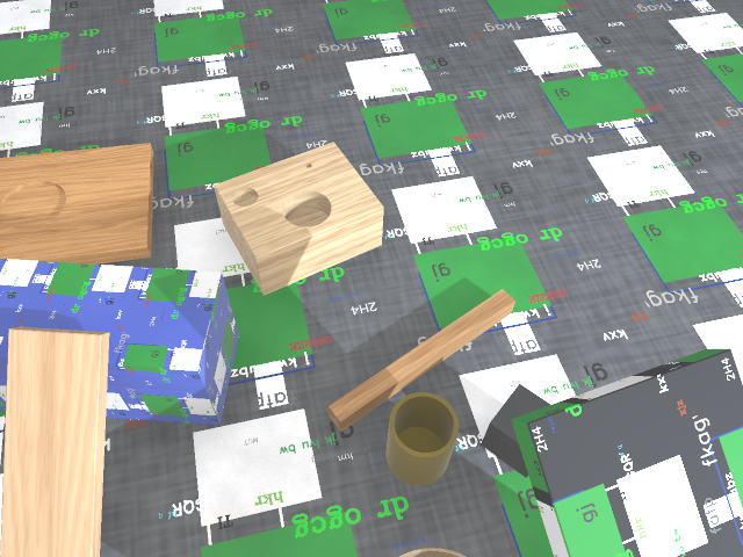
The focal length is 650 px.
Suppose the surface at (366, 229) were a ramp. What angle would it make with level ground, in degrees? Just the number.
90
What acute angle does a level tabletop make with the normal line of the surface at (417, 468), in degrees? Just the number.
0
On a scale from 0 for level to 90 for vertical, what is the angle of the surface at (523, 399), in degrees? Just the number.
0
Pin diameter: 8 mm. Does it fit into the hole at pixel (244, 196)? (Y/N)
Y
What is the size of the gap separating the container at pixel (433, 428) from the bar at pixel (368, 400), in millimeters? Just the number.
18
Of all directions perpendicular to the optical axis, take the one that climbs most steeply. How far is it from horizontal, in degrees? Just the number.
36
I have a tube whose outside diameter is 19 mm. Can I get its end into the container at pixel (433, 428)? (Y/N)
Y
